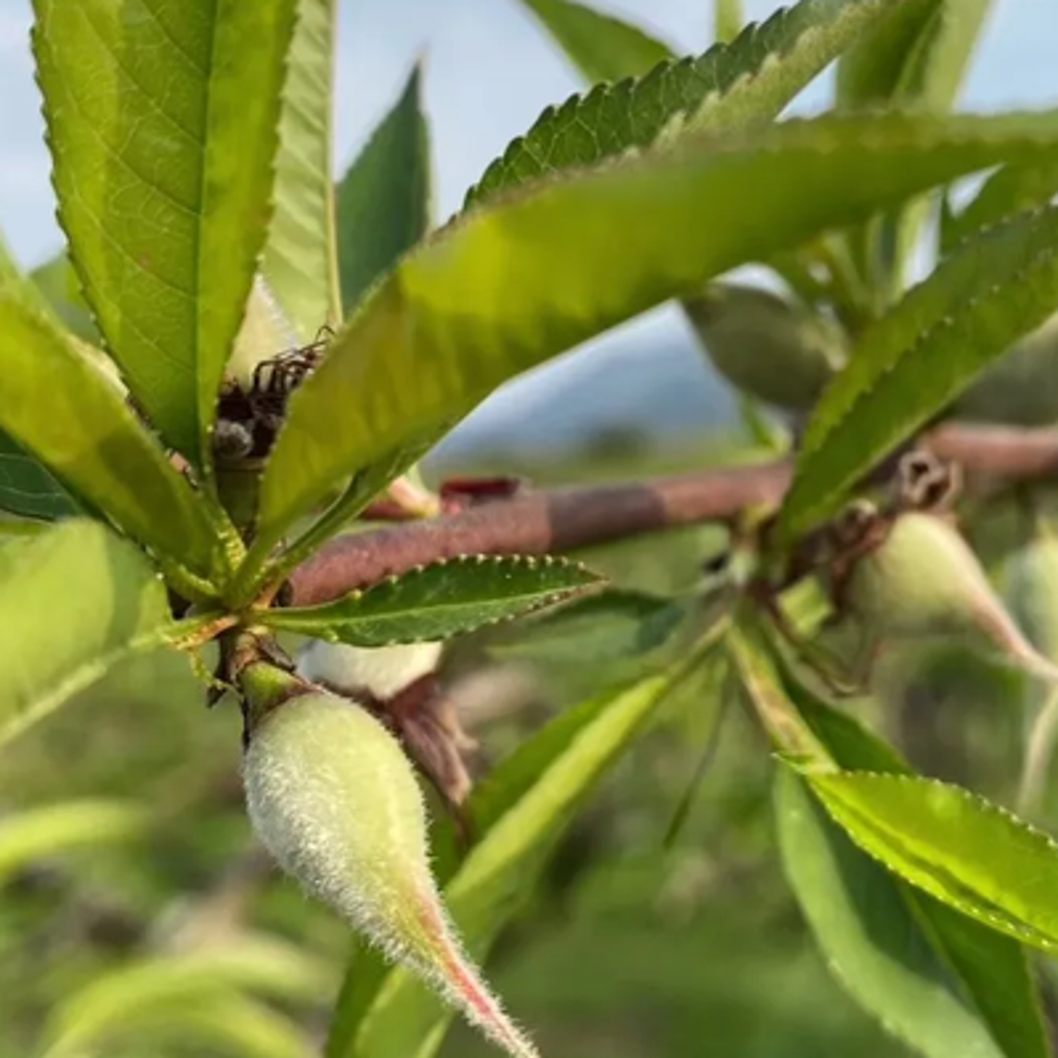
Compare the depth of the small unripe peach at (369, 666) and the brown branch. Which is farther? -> The brown branch
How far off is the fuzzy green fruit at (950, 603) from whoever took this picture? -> Approximately 22.2 cm
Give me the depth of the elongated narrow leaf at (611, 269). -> Approximately 14.5 cm
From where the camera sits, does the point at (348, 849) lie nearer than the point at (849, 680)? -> Yes
